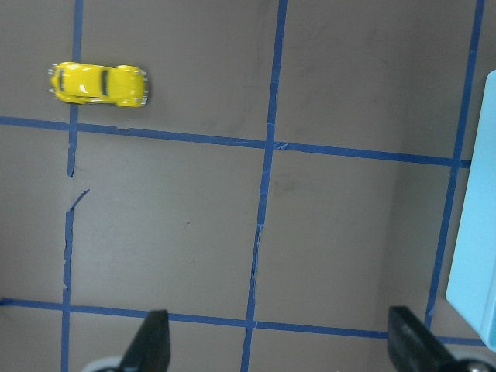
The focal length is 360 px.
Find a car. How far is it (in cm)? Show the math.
Position in the image: (76, 83)
Edges: (50, 81), (147, 87)
Size in the image = sqrt((147 - 50)^2 + (87 - 81)^2) = 97 px
Actual size ≈ 11.2 cm
Distance from the camera = focal length * actual size / size in the image = 360 * 11.2 / 97 = 41.6 cm
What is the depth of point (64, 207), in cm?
46.1
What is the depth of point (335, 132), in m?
0.449
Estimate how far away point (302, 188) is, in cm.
45.8
